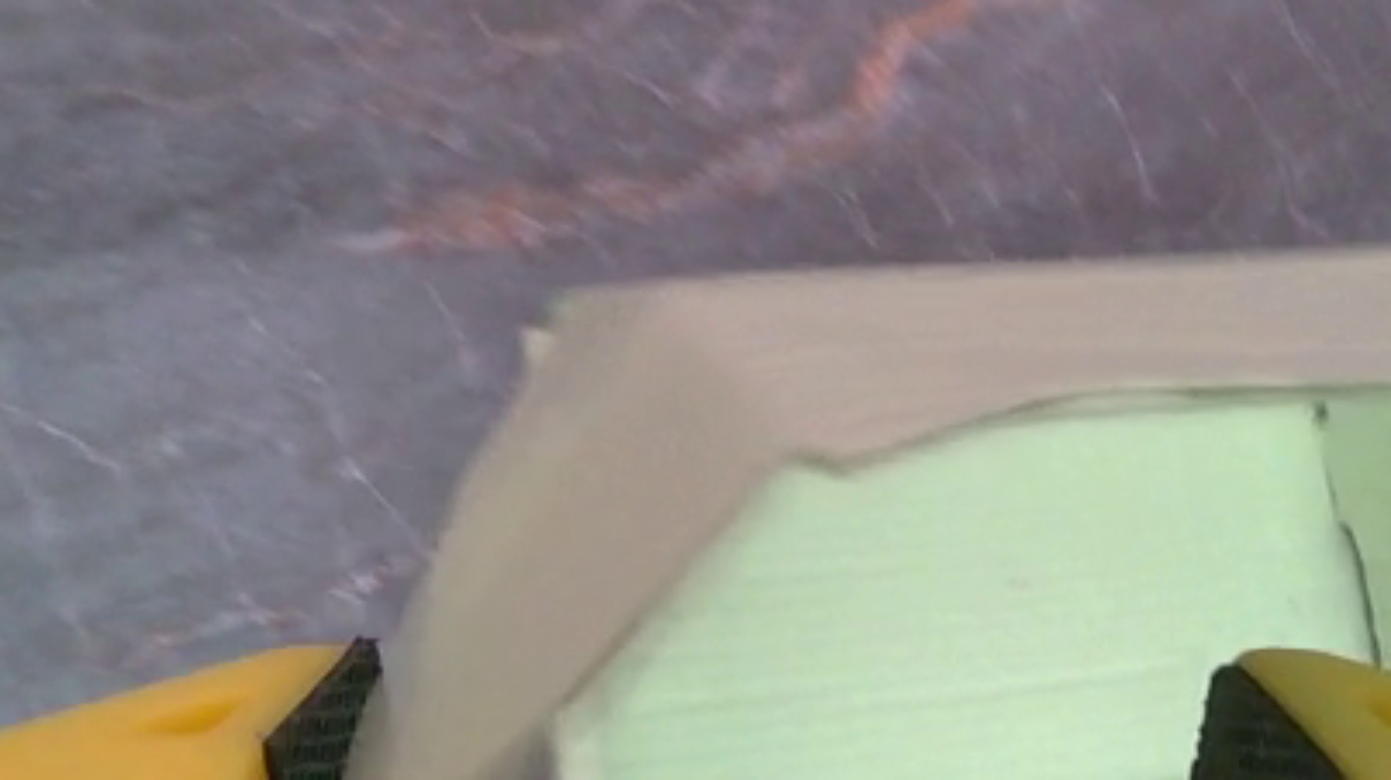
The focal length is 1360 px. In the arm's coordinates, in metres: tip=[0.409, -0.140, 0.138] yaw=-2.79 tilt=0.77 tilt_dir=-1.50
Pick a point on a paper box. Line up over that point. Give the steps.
Paper box: at (861, 578)
Going straight down, the gripper lands at: (592, 654)
Offset right in the picture ≈ 0.044 m
Offset up in the picture ≈ 0.012 m
Picture right, in the arm's axes = (cos(yaw), sin(yaw)) = (cos(-2.79), sin(-2.79)) = (-0.939, -0.344)
Picture up, in the arm's axes = (-sin(yaw), cos(yaw)) = (0.344, -0.939)
Move = offset right · picture right + offset up · picture up = 0.044 · (-0.939, -0.344) + 0.012 · (0.344, -0.939) = (-0.037, -0.026) m
Target = tip + move = (0.409, -0.140) + (-0.037, -0.026) = (0.372, -0.166) m
Length of the move = √((-0.037)² + (-0.026)²) = 0.045 m
Lined up before the move (within 0.02 m)? 0.045 ≥ 0.02, so no
